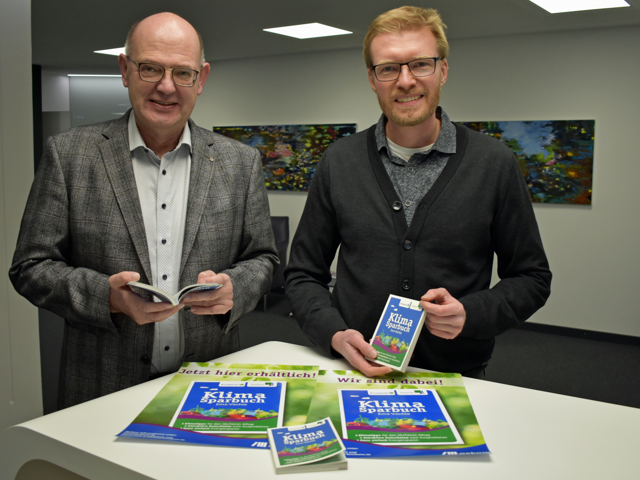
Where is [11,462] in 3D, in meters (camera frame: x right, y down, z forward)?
(-0.65, 0.47, 1.17)

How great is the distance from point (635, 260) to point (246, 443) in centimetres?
555

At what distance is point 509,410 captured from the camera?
1.28 metres

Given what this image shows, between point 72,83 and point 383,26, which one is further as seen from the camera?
point 72,83

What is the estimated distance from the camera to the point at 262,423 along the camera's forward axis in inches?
46.2

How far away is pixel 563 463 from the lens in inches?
41.5

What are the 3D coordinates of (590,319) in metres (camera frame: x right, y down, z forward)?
(2.83, 0.83, 5.87)

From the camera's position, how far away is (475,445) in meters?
1.09

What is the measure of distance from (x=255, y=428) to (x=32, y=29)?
21.2ft

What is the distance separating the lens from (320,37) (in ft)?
20.6

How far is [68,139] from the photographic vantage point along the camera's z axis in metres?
1.62

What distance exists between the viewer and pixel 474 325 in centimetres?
153

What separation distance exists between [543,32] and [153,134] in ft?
17.4

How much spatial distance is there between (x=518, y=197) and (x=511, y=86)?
4802 mm

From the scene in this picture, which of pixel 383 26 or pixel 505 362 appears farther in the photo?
pixel 505 362

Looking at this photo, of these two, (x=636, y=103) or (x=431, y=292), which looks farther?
(x=636, y=103)

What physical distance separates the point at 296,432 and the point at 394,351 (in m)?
0.40

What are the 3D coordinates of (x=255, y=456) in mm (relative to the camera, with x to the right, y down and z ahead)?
(-122, 409, 1054)

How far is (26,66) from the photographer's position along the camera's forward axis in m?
3.40

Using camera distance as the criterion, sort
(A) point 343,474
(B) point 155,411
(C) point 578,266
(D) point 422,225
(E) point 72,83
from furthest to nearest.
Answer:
(E) point 72,83
(C) point 578,266
(D) point 422,225
(B) point 155,411
(A) point 343,474

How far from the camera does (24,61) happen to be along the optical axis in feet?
11.1

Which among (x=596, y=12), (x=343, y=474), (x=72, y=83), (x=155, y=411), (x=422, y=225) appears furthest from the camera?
(x=72, y=83)

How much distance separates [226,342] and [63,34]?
5965 mm
